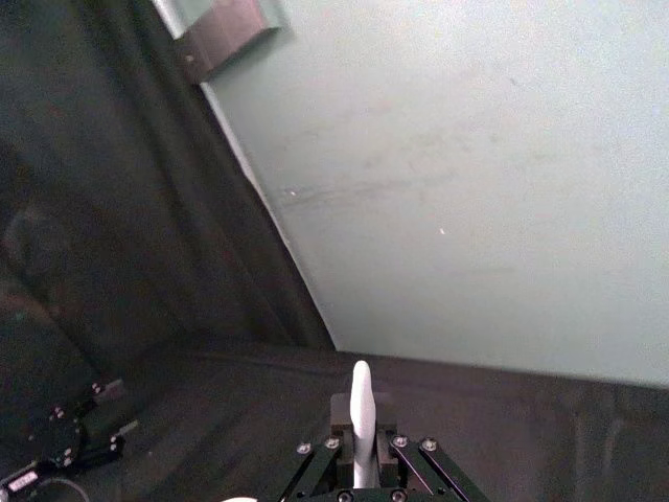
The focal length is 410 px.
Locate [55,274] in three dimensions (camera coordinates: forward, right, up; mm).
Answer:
(814, -555, -46)

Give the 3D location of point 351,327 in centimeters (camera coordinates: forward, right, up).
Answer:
(104.8, 4.5, -19.4)

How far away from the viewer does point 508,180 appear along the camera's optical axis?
2.113ft

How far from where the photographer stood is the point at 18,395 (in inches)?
30.50

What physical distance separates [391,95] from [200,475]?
616 millimetres

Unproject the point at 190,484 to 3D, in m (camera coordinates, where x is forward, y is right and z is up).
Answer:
(0.473, -0.166, -0.270)

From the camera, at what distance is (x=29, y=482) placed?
41.5cm

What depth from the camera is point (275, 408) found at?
0.537m

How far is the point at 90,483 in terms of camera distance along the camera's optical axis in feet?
1.799

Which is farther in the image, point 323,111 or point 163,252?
point 163,252

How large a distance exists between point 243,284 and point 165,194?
0.278 metres

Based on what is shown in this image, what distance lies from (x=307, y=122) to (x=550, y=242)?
1.603 ft

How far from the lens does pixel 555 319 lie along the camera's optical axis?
2.352ft

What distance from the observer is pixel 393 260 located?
85.8 cm

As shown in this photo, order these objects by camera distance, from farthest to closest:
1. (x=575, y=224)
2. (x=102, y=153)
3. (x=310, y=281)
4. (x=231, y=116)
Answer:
(x=310, y=281) > (x=231, y=116) > (x=102, y=153) > (x=575, y=224)

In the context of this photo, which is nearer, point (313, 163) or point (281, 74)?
point (281, 74)

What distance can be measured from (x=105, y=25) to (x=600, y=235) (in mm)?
988

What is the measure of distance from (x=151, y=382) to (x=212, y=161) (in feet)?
1.579

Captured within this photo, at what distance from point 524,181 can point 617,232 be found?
0.148 meters

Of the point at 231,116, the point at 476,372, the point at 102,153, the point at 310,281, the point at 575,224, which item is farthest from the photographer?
the point at 310,281

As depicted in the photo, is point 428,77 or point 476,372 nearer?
point 476,372

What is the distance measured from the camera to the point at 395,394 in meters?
0.466

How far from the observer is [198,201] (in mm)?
937
